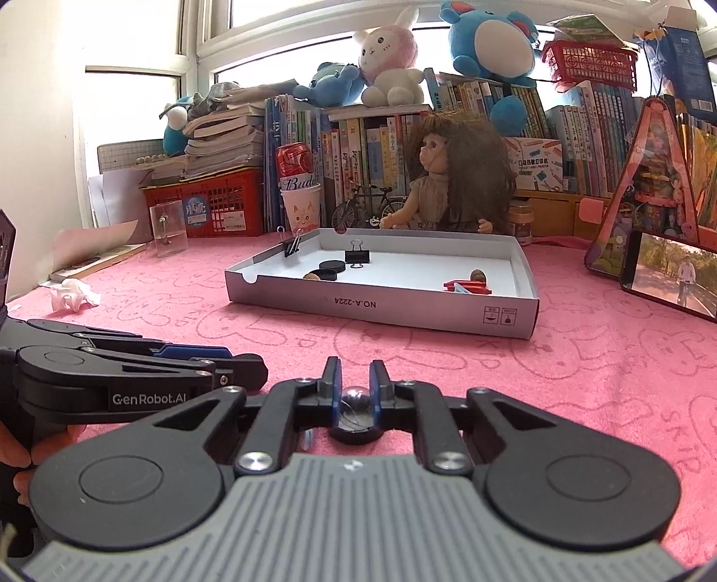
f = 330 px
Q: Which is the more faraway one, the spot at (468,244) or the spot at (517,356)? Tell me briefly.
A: That would be the spot at (468,244).
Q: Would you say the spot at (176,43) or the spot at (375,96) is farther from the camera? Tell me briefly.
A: The spot at (176,43) is further away.
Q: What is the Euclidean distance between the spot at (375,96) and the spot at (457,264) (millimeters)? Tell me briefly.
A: Estimated: 423 mm.
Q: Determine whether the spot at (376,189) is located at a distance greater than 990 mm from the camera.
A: No.
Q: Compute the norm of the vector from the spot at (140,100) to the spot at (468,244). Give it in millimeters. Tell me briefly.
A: ~963 mm
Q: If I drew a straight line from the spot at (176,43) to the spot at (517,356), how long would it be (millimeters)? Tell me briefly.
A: approx 1242 mm
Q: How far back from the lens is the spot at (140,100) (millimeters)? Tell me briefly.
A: The depth is 719 mm.
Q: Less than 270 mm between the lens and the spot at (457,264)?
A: No.
